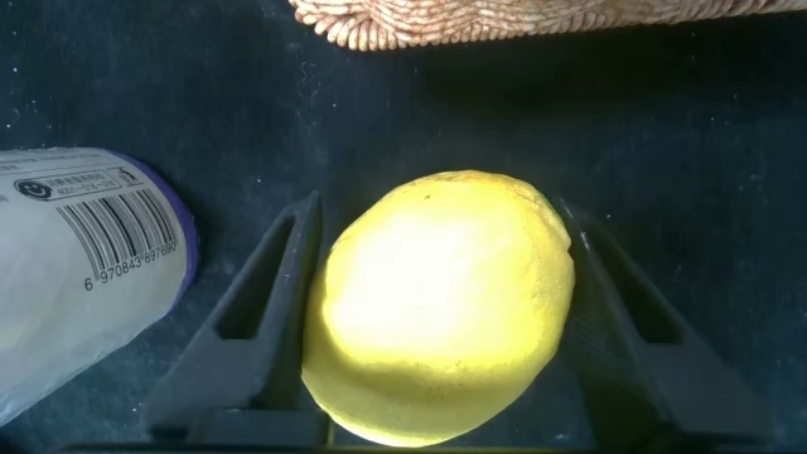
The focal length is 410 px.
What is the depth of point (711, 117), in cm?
11.9
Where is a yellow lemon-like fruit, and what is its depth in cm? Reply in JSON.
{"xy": [441, 295], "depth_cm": 8.3}
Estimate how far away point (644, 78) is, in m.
0.118
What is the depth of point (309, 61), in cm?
12.3
